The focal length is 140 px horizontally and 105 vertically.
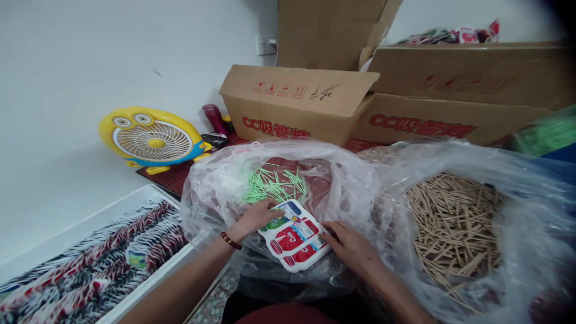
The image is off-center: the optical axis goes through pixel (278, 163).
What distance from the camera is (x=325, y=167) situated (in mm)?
465

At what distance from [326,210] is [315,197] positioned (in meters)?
0.055

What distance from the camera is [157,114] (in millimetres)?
398

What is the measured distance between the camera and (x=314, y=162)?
0.457 m

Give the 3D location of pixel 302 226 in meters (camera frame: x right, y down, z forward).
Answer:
(0.058, 0.207, 0.348)

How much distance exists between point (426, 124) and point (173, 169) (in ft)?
3.181

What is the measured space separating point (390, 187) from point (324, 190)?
0.550 feet

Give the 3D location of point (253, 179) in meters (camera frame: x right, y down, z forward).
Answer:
(-0.090, 0.077, 0.496)

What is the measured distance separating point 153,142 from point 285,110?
1.396ft

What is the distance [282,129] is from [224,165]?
247 millimetres

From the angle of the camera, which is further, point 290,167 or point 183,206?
point 290,167

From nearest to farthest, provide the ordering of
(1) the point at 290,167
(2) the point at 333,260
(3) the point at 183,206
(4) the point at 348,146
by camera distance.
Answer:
(2) the point at 333,260, (3) the point at 183,206, (1) the point at 290,167, (4) the point at 348,146

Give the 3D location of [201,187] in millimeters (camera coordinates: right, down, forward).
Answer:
(-216, 91, 393)

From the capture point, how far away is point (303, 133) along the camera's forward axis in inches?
17.80

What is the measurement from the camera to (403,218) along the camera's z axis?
295 mm

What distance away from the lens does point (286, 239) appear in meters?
0.326

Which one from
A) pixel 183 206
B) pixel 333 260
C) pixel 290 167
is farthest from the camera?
pixel 290 167

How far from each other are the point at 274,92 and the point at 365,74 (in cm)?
23.3

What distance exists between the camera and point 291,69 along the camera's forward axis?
40.3 cm

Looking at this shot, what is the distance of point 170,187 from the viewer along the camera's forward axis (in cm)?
48.8

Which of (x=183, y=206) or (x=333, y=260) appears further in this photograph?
(x=183, y=206)

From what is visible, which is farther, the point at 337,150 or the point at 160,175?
the point at 160,175

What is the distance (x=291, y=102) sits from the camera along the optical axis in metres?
0.402
